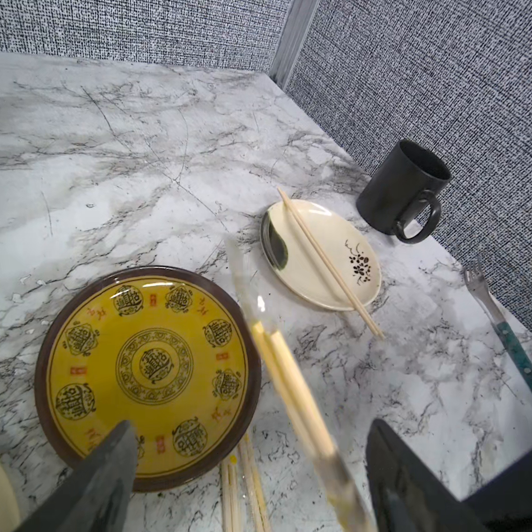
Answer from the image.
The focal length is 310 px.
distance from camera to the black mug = 388 millimeters.
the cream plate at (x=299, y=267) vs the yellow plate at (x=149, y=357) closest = The yellow plate.
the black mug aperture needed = 95 millimeters.
